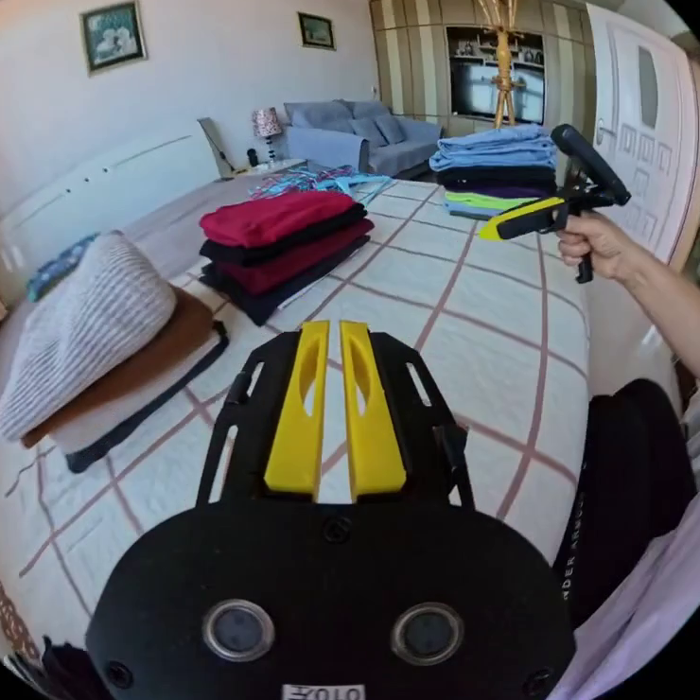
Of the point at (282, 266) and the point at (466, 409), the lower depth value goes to the point at (466, 409).
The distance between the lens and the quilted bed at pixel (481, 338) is 16 inches.
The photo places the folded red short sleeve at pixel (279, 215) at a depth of 17 inches.
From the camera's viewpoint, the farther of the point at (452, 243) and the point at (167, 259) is the point at (167, 259).
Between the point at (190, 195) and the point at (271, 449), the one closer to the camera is the point at (271, 449).
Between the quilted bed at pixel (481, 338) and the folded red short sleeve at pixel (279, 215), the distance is 16 inches.
